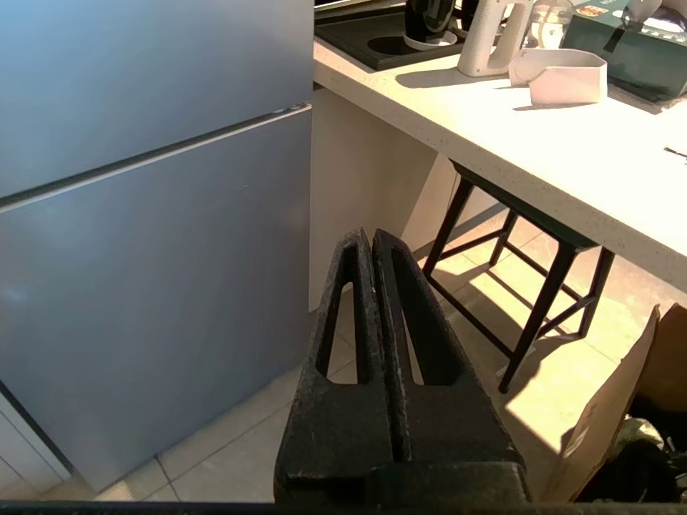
Input: How far does point <303, 200> lie from the point of view of this shot, in centimeters?
Output: 93.5 cm
Input: Report the depth value at point <127, 156>. In centimeters, please.
Output: 64.1 cm
Input: Which one's nearer, point <570, 435> or point <111, 318>?
Output: point <111, 318>
Input: Tell me the distance between the camera and point <325, 191>. In centimeters, please.
Output: 107.7 cm
Input: What's farther from the viewpoint: point <539, 92> or point <36, 211>?
Output: point <539, 92>
